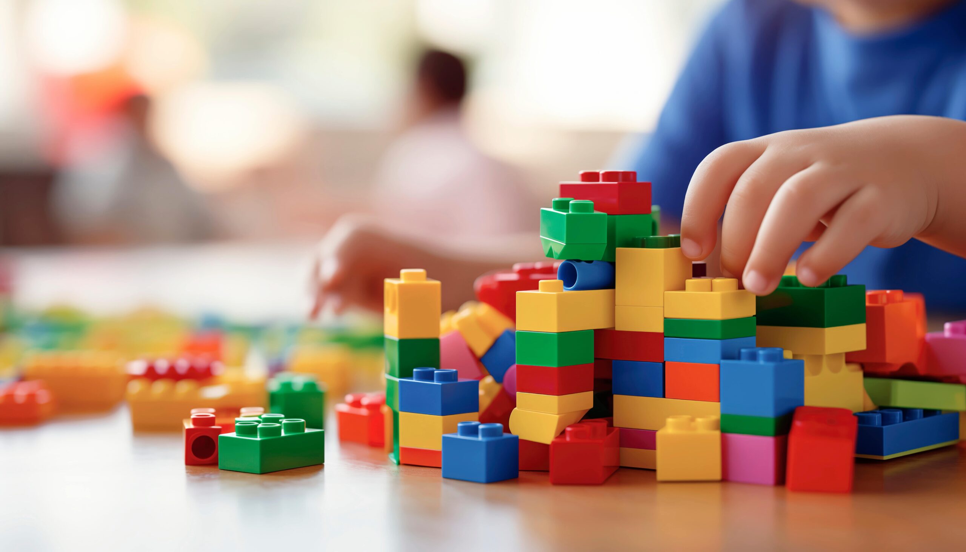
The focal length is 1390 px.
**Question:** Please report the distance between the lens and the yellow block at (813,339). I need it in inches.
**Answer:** 22.2 inches

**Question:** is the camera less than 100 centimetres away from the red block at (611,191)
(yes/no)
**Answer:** Yes

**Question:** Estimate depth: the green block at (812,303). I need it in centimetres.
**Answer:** 56.0 centimetres

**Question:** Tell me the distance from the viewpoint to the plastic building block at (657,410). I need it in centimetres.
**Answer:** 55.1 centimetres

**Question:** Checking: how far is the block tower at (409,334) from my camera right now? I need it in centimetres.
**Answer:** 57.8 centimetres

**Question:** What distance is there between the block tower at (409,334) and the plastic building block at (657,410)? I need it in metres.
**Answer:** 0.107 metres

